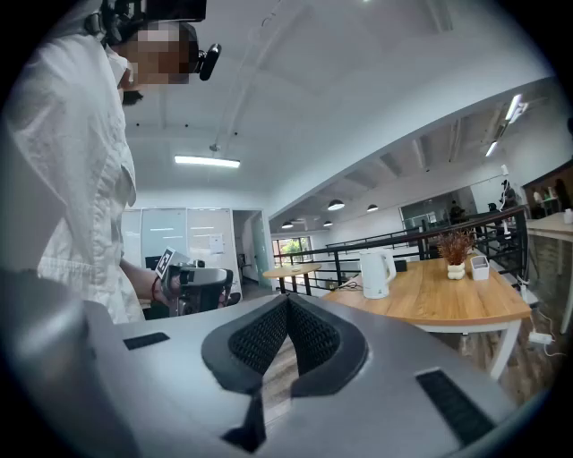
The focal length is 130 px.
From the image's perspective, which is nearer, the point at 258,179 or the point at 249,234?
the point at 258,179

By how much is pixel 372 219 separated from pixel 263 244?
19.199ft

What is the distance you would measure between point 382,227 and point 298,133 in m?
6.025

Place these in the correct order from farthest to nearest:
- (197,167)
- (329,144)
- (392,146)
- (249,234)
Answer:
1. (249,234)
2. (197,167)
3. (329,144)
4. (392,146)

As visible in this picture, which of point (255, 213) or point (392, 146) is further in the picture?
point (255, 213)

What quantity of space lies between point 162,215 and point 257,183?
2742 mm

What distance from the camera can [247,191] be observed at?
3.843m

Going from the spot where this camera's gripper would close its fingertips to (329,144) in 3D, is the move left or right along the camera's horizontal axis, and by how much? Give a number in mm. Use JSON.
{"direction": "right", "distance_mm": 764}

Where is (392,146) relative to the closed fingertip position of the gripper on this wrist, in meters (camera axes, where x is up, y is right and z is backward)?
(1.138, 1.394, -1.248)

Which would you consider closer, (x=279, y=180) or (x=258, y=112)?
(x=258, y=112)

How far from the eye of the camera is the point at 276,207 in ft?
12.209

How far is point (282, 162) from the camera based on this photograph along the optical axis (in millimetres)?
3412

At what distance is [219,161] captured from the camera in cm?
225.2

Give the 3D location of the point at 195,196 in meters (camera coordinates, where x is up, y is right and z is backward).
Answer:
(0.834, -2.346, -3.066)

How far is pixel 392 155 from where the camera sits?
11.842 ft

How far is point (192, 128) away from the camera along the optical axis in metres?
2.116

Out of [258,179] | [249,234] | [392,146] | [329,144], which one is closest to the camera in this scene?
[392,146]

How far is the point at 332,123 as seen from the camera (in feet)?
6.703

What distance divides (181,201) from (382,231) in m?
8.172

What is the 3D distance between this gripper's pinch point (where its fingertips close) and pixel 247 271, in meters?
5.721

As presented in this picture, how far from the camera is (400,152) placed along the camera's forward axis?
3.419m

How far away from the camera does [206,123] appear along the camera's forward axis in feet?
7.027

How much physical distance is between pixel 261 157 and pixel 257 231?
2.214 meters

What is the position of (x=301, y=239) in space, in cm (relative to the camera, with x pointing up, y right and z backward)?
(-58.0, 78.3, -736.2)

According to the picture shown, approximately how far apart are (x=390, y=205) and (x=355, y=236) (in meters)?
2.569

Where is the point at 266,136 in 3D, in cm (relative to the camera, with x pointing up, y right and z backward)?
(221.1, -49.2, -286.8)

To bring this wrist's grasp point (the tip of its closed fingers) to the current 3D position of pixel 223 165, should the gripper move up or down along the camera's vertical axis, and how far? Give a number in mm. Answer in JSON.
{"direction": "up", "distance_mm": 1295}
